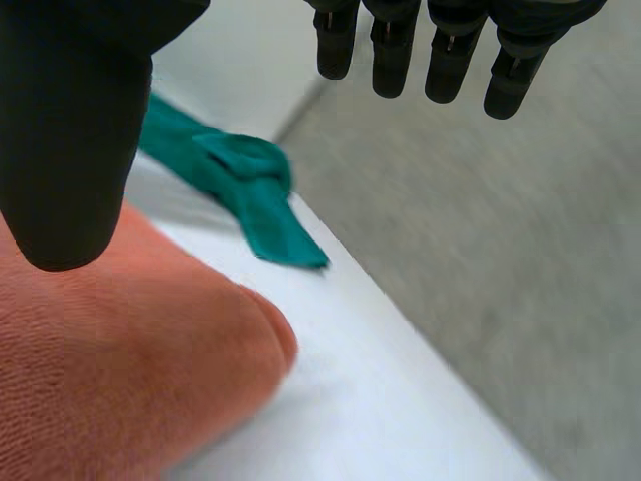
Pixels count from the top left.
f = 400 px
Of the green cloth located at (236, 195) and the point at (348, 216), the more distant from the viewpoint is the point at (348, 216).
The point at (492, 210) lies at roughly 644 mm from the camera.
From the viewpoint of this photo, the point at (166, 122) is 544 mm away.
The depth of the point at (444, 249) is 677 mm.
Seen from the camera, the point at (625, 243) lies at a depth of 541 mm.
The point at (560, 75) sits 622 mm from the camera.
